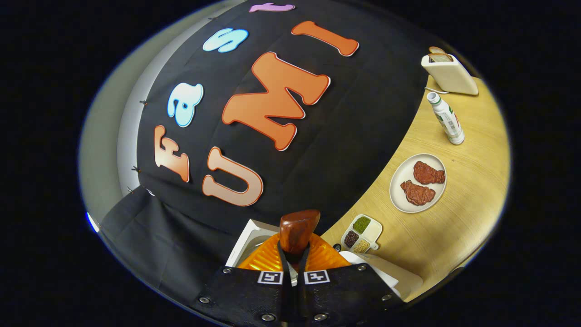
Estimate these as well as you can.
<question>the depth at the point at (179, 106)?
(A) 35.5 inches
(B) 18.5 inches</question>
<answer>(B) 18.5 inches</answer>
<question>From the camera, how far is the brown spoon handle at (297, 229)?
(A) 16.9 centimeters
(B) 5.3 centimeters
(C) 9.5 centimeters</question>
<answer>(C) 9.5 centimeters</answer>
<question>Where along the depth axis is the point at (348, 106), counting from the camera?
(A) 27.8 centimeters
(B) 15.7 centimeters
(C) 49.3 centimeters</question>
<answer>(C) 49.3 centimeters</answer>
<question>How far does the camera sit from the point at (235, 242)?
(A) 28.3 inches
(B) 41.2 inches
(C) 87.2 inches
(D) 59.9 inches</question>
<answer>(A) 28.3 inches</answer>
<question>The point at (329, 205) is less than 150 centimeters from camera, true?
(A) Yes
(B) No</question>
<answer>(A) Yes</answer>
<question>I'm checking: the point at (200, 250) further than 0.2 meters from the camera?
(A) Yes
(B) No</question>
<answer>(A) Yes</answer>
